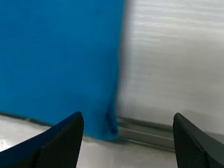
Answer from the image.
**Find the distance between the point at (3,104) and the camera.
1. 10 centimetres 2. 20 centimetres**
2

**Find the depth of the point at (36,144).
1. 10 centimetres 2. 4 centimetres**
1

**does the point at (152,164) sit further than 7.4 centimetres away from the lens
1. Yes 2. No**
1

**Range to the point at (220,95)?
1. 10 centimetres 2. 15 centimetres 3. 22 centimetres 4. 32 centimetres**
2

